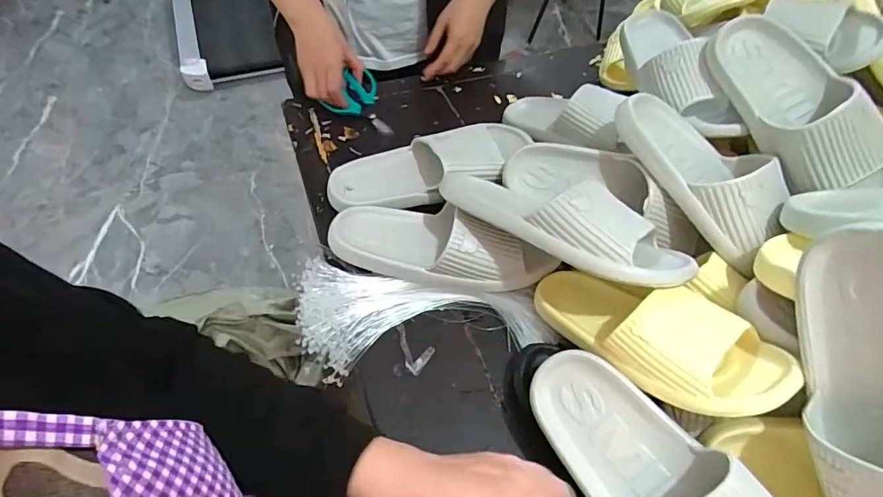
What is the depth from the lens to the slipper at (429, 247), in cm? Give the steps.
Edge pixels: (326, 236), (561, 263)
True span parallel to the image plane ≈ 28.7 cm
Span in the image = √((561 − 326)² + (263 − 236)²) = 237 px
Focal length ≈ 470 px
Distance from the camera = focal length × true span ÷ span in the image = 470 × 28.7 ÷ 237 = 56.9 cm
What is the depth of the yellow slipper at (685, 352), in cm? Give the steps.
Edge pixels: (551, 274), (781, 406)
True span parallel to the image plane ≈ 25.7 cm
Span in the image = √((781 − 551)² + (406 − 274)²) = 265 px
Distance from the camera = focal length × true span ÷ span in the image = 470 × 25.7 ÷ 265 = 45.6 cm
